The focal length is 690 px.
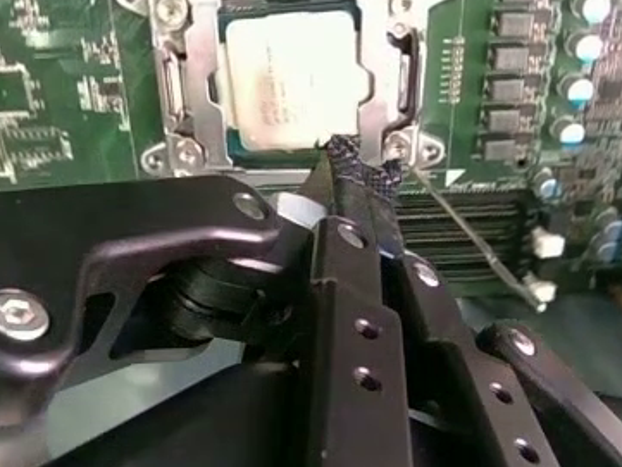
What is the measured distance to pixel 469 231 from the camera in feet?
0.802

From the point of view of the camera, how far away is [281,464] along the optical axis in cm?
7.2

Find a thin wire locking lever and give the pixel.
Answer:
(478, 240)

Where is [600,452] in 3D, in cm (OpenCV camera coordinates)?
(4.2, 3.2, 10.0)

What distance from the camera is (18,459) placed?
68 millimetres

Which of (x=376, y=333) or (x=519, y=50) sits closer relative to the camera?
(x=376, y=333)

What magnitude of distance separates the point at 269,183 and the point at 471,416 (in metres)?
0.156

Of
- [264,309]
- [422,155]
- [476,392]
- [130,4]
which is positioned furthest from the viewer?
[422,155]

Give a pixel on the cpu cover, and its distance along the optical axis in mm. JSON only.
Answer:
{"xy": [199, 66], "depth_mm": 209}

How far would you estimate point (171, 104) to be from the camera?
21.6 cm

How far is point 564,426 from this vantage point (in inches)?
4.11

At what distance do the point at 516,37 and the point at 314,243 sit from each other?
5.15 inches

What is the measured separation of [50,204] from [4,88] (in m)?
0.151

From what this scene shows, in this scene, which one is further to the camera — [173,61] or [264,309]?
[173,61]

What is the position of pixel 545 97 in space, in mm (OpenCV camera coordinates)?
(77, -45, 226)

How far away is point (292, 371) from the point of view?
8.7 cm

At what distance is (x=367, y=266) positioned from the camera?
11.2cm

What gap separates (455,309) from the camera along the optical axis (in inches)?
4.65

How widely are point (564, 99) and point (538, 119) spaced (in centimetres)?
1.0
